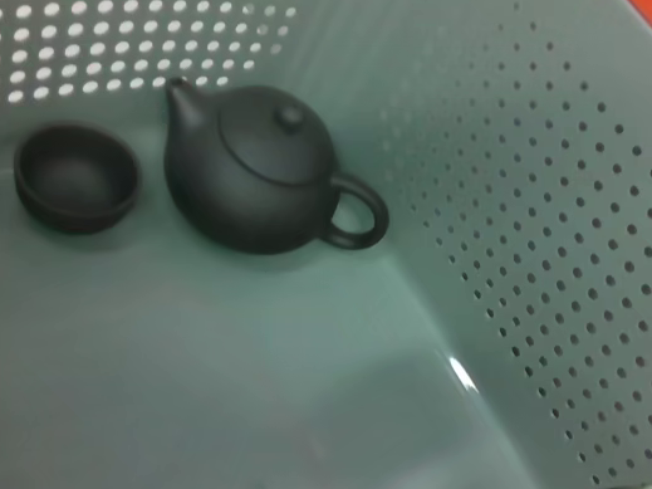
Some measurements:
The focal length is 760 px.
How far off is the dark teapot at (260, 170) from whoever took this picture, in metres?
roughly 0.322 metres
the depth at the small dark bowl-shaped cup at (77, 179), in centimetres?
roughly 32.1 centimetres
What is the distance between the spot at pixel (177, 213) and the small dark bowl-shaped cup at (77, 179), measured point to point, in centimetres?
roughly 5.0 centimetres
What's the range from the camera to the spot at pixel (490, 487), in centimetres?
roughly 33.8 centimetres
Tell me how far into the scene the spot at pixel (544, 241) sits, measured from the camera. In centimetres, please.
roughly 31.5 centimetres
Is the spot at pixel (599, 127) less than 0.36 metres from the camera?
yes
